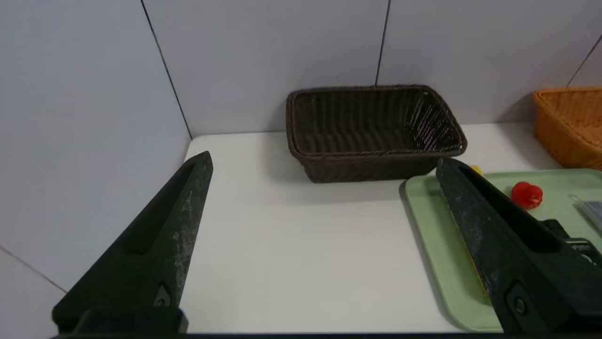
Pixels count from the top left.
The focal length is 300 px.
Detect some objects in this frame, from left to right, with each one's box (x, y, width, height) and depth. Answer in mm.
1. dark brown wicker basket: [286, 85, 181, 98], 644 mm
2. green tray: [405, 169, 197, 162], 409 mm
3. black plastic object: [436, 158, 166, 175], 72 mm
4. red pepper: [511, 182, 32, 28], 495 mm
5. orange wicker basket: [533, 88, 69, 82], 541 mm
6. gray object: [578, 201, 24, 29], 487 mm

